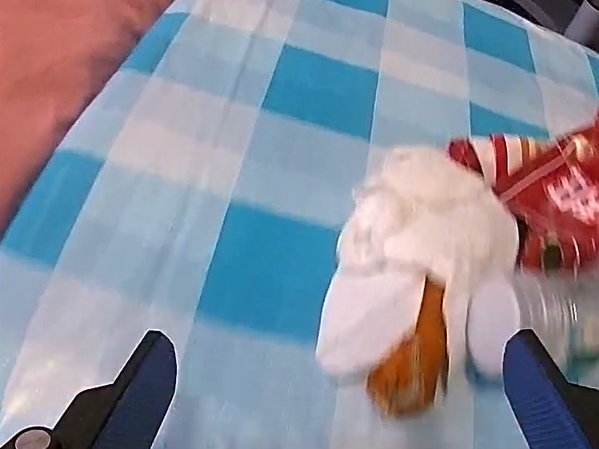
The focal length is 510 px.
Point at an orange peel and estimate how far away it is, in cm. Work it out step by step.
Location: (411, 371)
Edge pixels: (385, 414), (444, 316)
Span in the image = sqrt((444 - 385)^2 + (414 - 316)^2) = 114 px
Real span ≈ 4.1 cm
Distance = focal length * real span / span in the image = 510 * 4.1 / 114 = 18.3 cm
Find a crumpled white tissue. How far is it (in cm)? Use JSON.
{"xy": [415, 229], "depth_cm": 19.9}
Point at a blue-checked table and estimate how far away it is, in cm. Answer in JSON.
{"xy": [257, 180], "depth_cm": 21.6}
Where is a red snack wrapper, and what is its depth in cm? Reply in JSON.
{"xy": [581, 196], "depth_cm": 23.6}
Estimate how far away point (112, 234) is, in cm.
18.2
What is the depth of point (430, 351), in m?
0.176
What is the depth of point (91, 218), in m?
0.183
